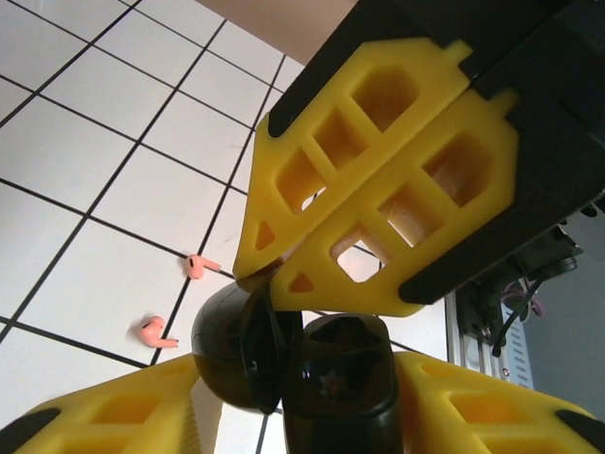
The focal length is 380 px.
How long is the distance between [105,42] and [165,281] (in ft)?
0.98

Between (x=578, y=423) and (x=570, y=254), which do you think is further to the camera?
(x=570, y=254)

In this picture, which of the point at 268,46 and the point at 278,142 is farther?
the point at 268,46

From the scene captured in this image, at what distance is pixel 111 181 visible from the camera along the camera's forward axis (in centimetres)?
35.1

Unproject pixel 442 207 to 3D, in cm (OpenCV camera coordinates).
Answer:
(2.5, -0.3, 6.8)

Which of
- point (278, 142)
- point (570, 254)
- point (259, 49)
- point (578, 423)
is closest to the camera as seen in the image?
point (578, 423)

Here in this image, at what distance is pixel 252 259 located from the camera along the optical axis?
8.5cm

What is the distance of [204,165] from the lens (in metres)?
0.41

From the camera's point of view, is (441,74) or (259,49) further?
(259,49)

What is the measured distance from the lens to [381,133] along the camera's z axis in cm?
7.1

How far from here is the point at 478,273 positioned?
2.59 inches

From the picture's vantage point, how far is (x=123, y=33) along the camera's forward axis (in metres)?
0.45

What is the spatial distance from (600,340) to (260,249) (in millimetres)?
665

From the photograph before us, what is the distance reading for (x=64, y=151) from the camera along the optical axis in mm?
344

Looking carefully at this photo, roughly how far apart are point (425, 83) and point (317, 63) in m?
0.02

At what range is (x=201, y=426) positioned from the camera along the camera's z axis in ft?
0.24

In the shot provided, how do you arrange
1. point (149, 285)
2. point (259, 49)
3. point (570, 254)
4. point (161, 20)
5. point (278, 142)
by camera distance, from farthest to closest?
point (259, 49)
point (161, 20)
point (570, 254)
point (149, 285)
point (278, 142)

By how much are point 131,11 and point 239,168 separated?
0.26 meters

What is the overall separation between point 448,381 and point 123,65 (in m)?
0.47

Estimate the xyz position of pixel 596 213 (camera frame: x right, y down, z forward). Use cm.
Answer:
(7.4, -0.3, 9.5)

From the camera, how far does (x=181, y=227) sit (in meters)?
0.36

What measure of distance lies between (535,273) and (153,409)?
46.4 cm

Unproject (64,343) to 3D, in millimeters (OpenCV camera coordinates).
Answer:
(-172, 84, 271)
